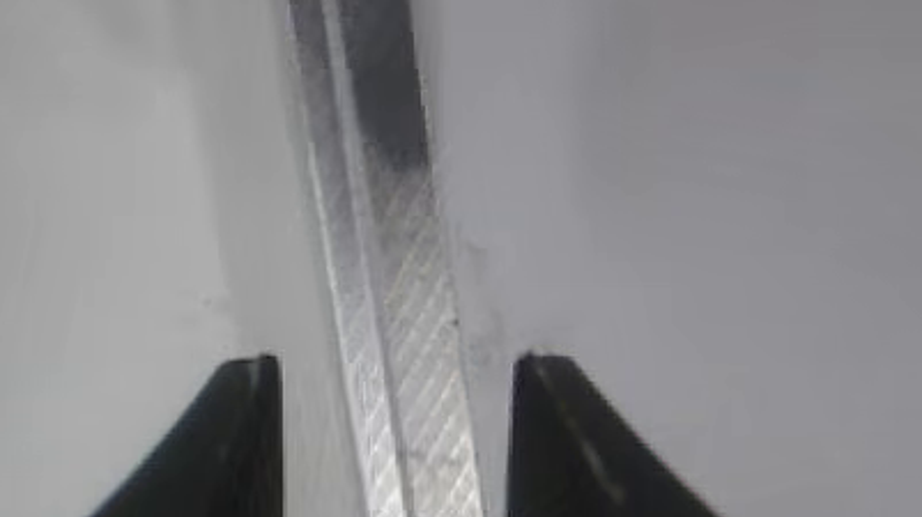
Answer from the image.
(1) In the direction the fingers point, how far is the frame rail @ (x=378, y=318) ahead of the jaws?
Solution: 4.7 cm
(2) How far to the left or right of where the gripper is pointing is the frame rail @ (x=378, y=318)?
Solution: 0.3 cm to the left
